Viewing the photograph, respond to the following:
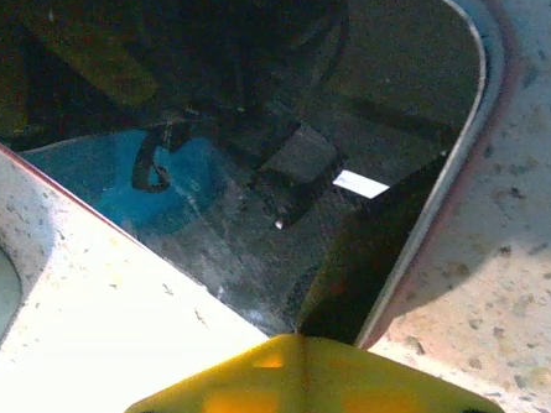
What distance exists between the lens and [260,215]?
3.90 inches

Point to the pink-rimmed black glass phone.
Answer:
[214, 63]

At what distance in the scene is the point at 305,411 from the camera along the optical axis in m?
0.065

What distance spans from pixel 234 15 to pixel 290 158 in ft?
0.092

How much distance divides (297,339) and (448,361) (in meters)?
0.032

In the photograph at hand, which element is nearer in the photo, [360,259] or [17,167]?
[360,259]

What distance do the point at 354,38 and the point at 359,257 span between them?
0.039 metres

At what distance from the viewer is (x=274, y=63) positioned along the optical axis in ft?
0.283

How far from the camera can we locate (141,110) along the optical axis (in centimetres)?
10.5

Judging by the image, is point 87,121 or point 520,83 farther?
point 87,121

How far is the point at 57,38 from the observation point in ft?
0.359

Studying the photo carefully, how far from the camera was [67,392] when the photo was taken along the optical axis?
16.8cm

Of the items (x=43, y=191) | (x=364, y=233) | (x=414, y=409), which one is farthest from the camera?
(x=43, y=191)

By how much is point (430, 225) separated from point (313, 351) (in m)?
0.030

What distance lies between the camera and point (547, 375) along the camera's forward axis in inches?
3.38

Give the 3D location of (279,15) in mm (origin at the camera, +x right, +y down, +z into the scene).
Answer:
(1, -33, 83)

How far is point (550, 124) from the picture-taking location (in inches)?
2.84

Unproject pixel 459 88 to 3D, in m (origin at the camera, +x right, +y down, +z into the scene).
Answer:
(0.029, -0.018, 0.073)
